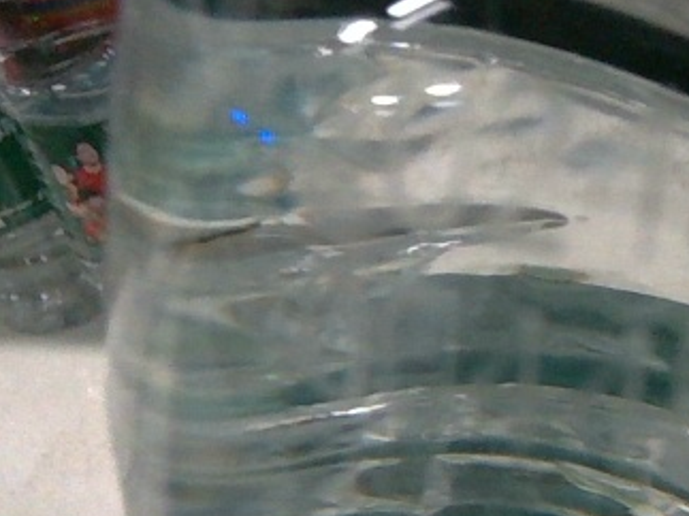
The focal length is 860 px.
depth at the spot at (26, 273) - 15.0 inches
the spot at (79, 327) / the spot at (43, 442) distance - 2.5 inches
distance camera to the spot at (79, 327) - 16.0 inches
